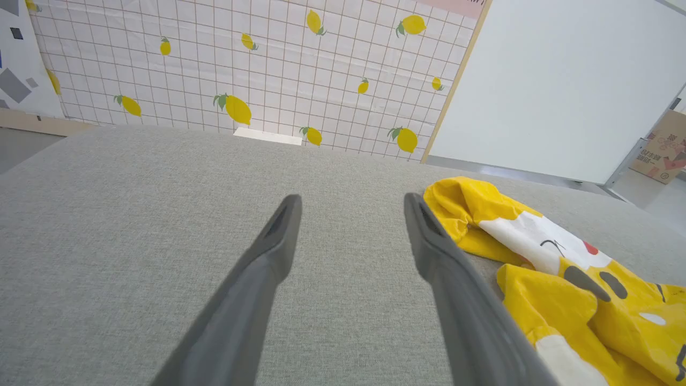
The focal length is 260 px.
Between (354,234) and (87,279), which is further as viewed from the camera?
(354,234)

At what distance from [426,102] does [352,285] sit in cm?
79.5

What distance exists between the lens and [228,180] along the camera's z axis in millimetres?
286

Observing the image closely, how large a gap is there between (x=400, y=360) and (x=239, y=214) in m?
0.18

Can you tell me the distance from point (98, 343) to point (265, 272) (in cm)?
15.7

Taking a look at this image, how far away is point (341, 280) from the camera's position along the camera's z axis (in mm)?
208

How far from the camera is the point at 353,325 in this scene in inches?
7.12

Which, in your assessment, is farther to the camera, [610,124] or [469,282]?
[610,124]

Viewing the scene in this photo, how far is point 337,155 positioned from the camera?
412 mm

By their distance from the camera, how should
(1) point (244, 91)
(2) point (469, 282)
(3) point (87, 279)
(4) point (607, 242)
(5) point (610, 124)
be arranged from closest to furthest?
1. (2) point (469, 282)
2. (3) point (87, 279)
3. (4) point (607, 242)
4. (1) point (244, 91)
5. (5) point (610, 124)

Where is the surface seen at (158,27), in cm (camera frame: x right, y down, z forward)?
(-50.5, -42.9, 69.4)

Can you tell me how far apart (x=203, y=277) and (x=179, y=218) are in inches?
2.75

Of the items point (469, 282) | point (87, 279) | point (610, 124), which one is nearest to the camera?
point (469, 282)

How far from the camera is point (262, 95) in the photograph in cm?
82.0

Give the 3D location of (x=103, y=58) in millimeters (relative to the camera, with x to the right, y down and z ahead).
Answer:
(-696, -364, 727)

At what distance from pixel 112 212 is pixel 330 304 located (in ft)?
0.67

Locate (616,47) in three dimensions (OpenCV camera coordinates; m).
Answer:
(1.062, -0.526, 0.949)

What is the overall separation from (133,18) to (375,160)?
2.585 ft

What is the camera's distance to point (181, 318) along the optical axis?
0.16 metres

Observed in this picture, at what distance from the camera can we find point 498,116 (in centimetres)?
109.1

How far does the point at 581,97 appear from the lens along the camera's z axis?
41.73 inches

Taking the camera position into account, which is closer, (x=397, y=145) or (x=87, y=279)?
(x=87, y=279)

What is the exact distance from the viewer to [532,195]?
428 mm
